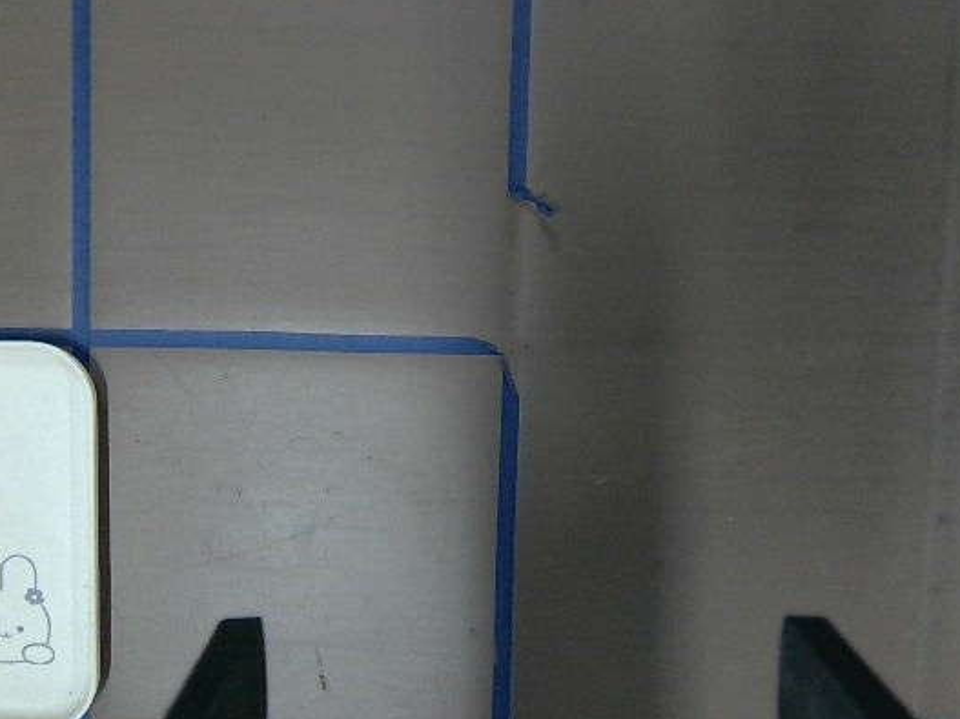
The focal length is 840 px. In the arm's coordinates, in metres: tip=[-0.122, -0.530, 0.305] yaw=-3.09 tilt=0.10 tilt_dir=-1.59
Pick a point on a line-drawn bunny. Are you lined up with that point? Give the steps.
Line-drawn bunny: pixel (6, 627)
Spot straight below the gripper: (489, 427)
Gap right in the image ≈ -0.278 m
Gap up in the image ≈ -0.108 m
Image right, in the arm's axes = (cos(yaw), sin(yaw)) = (cos(-3.09), sin(-3.09)) = (-0.999, -0.052)
Image up, in the arm's axes = (-sin(yaw), cos(yaw)) = (0.052, -0.999)
Move = gap right × image right + gap up × image up = -0.278 × (-0.999, -0.052) + (-0.108) × (0.052, -0.999) = (0.272, 0.122) m
Goal = tip + move = (-0.122, -0.530) + (0.272, 0.122) = (0.150, -0.408) m
Length of the move = √(0.272² + 0.122²) = 0.298 m
Lined up (within 0.02 m)? 0.298 ≥ 0.02, so no
